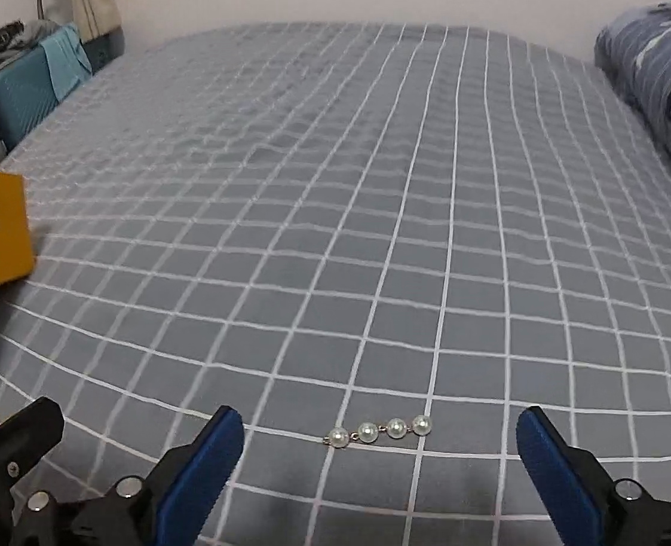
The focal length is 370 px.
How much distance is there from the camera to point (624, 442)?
166mm

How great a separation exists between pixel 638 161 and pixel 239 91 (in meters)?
0.72

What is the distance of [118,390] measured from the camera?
221 mm

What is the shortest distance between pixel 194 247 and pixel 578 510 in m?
0.33

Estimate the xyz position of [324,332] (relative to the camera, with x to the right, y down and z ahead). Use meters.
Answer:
(-0.008, 0.041, 0.250)

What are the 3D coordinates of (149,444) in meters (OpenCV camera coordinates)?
(-0.122, 0.103, 0.194)

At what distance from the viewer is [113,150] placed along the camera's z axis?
522 mm

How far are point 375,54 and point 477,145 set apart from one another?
0.38 m

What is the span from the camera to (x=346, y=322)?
0.840 ft

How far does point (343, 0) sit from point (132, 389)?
95.5 centimetres

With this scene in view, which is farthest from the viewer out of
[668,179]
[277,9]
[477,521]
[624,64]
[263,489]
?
[277,9]

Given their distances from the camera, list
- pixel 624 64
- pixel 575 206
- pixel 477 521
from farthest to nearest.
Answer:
pixel 624 64, pixel 575 206, pixel 477 521

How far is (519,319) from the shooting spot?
0.25 m

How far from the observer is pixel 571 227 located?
0.33 metres

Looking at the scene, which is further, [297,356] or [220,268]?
[220,268]

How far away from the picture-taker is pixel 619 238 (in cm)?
31.4

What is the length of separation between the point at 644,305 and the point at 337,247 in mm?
289

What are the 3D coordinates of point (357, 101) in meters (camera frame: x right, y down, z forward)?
(0.027, -0.277, 0.548)

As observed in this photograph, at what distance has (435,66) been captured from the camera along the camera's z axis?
622 mm

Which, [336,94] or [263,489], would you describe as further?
[336,94]

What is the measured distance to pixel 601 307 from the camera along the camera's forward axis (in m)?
0.25

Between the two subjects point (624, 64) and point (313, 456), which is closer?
point (313, 456)

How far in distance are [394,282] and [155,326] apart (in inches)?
7.52
